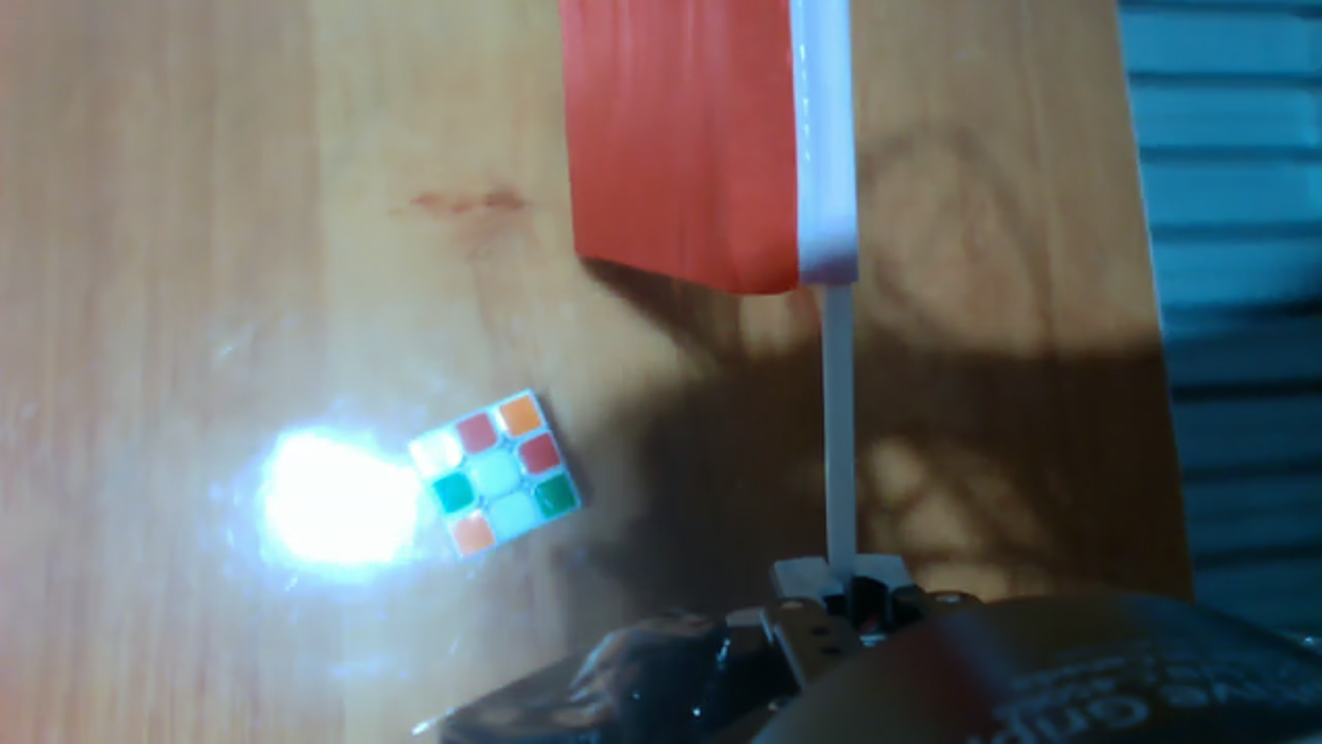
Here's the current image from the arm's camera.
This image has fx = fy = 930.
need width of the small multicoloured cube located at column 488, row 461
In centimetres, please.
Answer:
5.2 centimetres
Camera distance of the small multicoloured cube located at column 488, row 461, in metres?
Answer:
0.385 metres
